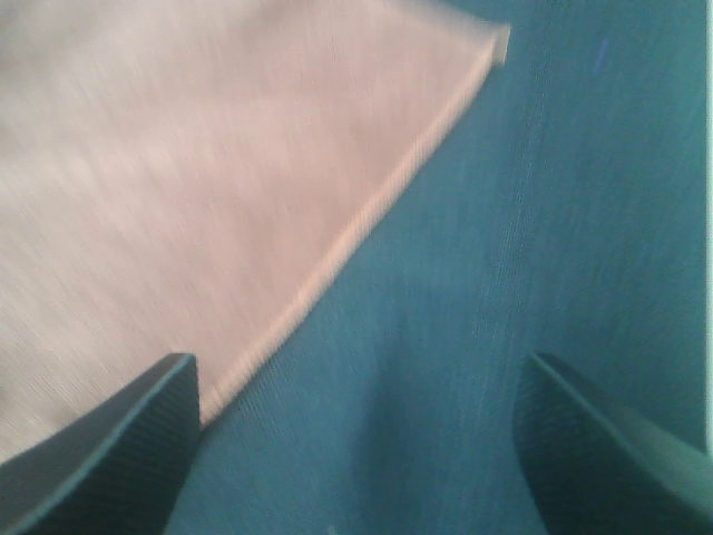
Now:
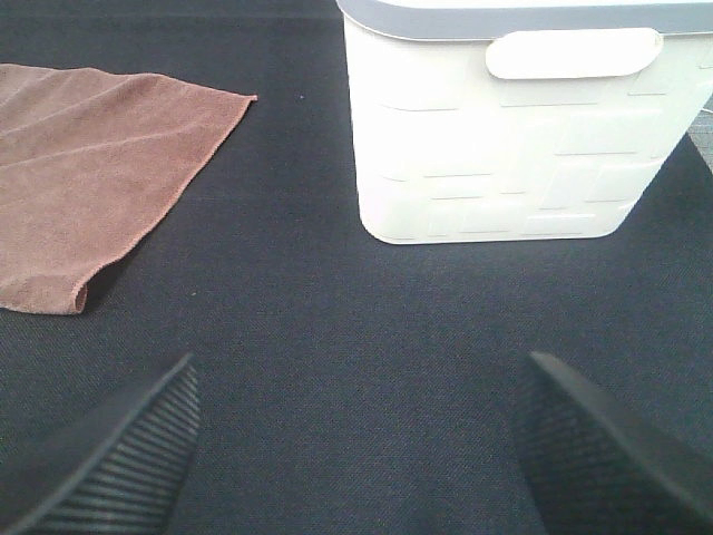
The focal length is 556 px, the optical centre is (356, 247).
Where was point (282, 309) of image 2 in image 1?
out of view
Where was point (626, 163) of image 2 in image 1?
out of view
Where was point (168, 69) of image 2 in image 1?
out of view
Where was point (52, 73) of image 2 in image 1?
out of view
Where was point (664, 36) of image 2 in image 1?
out of view
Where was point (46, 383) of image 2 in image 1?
out of view
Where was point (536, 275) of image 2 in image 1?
out of view
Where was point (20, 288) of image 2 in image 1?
out of view
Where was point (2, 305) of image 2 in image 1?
out of view
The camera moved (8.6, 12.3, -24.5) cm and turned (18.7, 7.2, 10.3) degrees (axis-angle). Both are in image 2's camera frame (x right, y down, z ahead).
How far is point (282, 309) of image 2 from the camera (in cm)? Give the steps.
Same point in image 1: out of view, so can't triangulate
Depth by eye ~ 37.7 cm
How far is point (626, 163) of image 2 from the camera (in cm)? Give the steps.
Same point in image 1: out of view, so can't triangulate
Depth by eye ~ 34.8 cm
